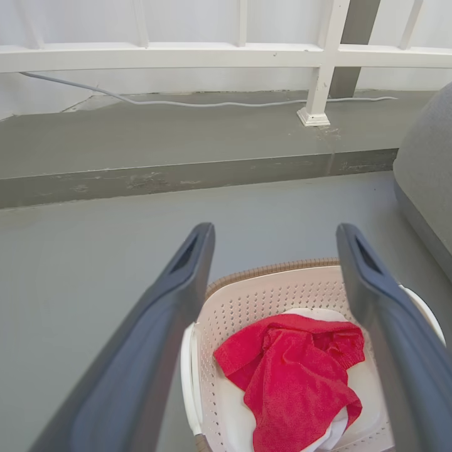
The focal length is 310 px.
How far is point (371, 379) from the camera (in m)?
0.45
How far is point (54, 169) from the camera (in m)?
0.59
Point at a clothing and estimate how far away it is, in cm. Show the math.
Pixel: (286, 358)
Edge pixels: (243, 401), (362, 350)
Span in pixels = √((362 - 243)² + (401 - 350)²) = 129 px
True span ≈ 18.7 cm
Distance from the camera = focal length × true span / span in pixels = 310 × 18.7 / 129 = 44.9 cm
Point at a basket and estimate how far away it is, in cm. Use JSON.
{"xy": [255, 294], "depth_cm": 42.5}
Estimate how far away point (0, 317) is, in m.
0.47
